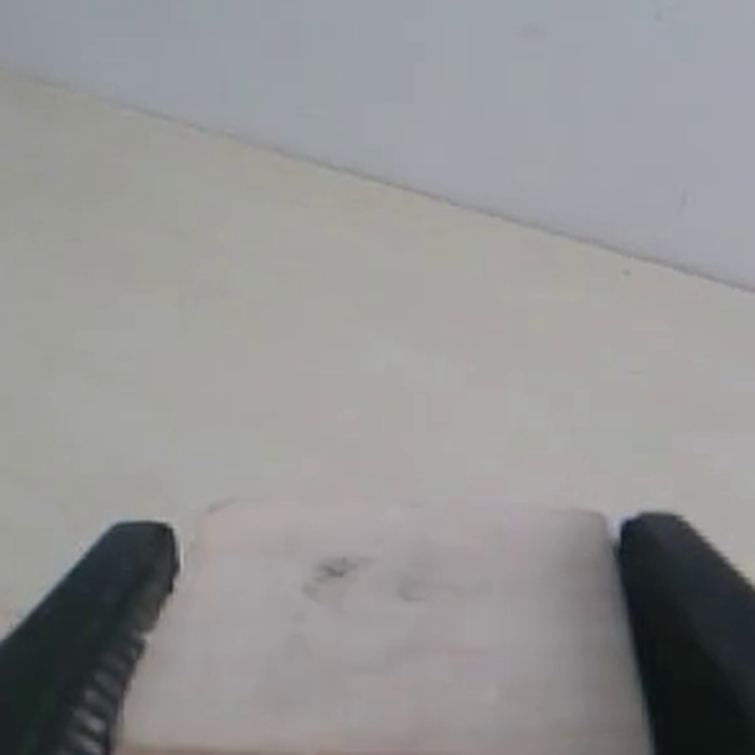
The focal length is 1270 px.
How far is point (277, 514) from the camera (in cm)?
13.0
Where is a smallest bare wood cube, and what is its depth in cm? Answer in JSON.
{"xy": [387, 722], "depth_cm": 9.6}
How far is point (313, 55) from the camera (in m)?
0.721
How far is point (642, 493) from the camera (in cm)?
55.3
